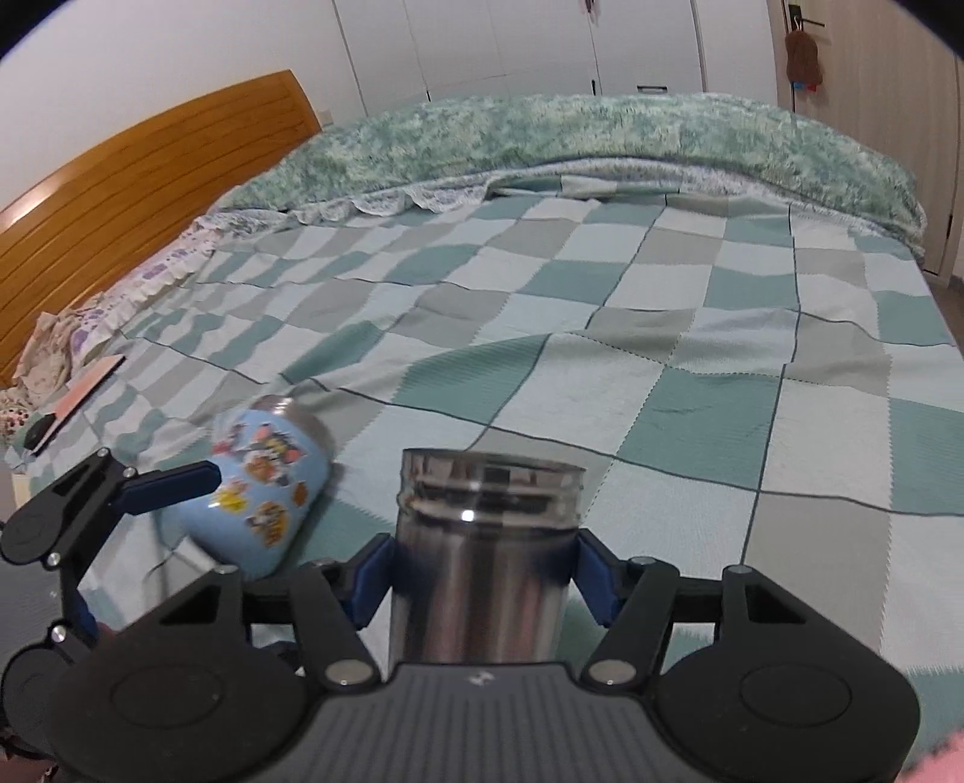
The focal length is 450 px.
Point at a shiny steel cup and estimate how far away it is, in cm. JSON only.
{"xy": [482, 542], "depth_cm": 11.1}
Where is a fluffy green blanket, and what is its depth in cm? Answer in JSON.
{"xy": [604, 138], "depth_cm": 63.1}
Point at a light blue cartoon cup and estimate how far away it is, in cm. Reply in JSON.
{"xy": [266, 481], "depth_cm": 25.9}
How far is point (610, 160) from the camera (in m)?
0.62
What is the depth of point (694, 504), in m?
0.25
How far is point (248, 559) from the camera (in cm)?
24.4
